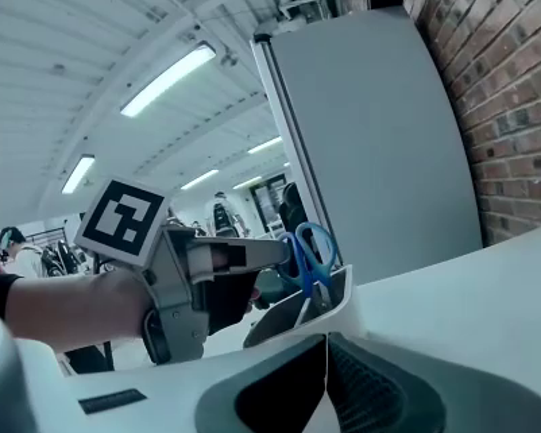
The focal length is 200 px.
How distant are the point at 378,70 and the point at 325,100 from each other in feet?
0.623

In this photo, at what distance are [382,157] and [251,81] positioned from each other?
3015mm

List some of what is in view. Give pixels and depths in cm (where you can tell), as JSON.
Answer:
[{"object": "box", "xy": [325, 297], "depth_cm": 20.8}, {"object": "scissors", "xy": [310, 252]}]

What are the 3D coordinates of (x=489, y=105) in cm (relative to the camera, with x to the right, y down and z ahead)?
(55.7, -32.9, 31.7)

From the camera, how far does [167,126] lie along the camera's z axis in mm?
3302

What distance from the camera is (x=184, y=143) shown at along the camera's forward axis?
3829 millimetres

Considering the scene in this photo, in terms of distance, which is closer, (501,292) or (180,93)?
(501,292)

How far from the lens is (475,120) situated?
39.5 cm

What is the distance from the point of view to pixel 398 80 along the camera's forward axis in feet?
1.564

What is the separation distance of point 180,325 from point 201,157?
4.516 metres

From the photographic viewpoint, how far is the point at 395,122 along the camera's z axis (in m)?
0.497

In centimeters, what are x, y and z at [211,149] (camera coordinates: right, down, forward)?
(-123.1, -136.0, 420.4)

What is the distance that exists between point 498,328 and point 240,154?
435.5 cm

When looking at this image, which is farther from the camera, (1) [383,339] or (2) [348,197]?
(2) [348,197]

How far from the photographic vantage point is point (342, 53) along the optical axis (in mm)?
526

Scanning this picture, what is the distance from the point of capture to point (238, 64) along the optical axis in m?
2.391

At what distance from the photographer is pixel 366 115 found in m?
0.526
